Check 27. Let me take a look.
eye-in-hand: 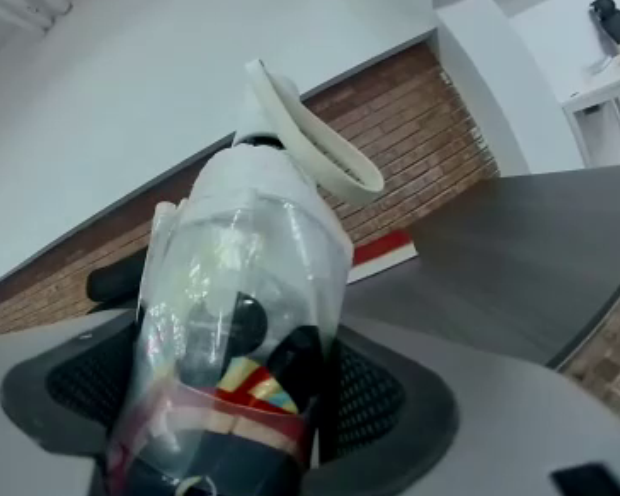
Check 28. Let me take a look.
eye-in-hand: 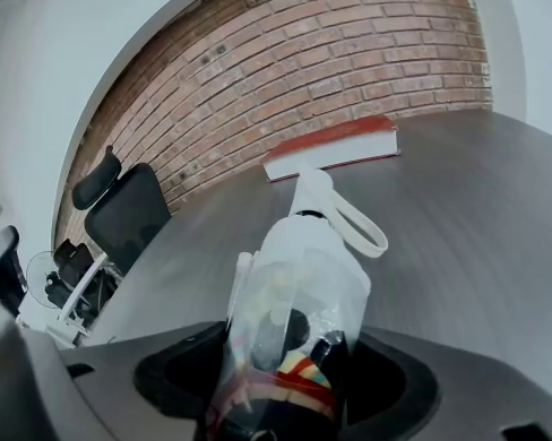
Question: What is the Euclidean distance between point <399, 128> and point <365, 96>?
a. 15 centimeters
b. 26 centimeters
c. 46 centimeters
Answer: b.

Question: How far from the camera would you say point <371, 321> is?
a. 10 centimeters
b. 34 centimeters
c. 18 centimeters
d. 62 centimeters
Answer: a.

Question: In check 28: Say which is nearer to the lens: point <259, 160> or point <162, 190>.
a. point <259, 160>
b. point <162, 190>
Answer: a.

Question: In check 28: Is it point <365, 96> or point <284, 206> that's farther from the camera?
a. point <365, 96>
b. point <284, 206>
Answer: a.

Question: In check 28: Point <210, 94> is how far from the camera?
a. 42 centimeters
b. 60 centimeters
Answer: b.

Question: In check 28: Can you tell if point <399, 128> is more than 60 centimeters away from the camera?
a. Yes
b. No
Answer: b.

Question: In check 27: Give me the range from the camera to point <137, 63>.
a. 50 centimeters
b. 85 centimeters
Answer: b.

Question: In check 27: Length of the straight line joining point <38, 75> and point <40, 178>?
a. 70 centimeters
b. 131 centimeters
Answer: a.

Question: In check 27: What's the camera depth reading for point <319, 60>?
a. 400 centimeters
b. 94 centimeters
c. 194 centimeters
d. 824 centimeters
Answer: b.

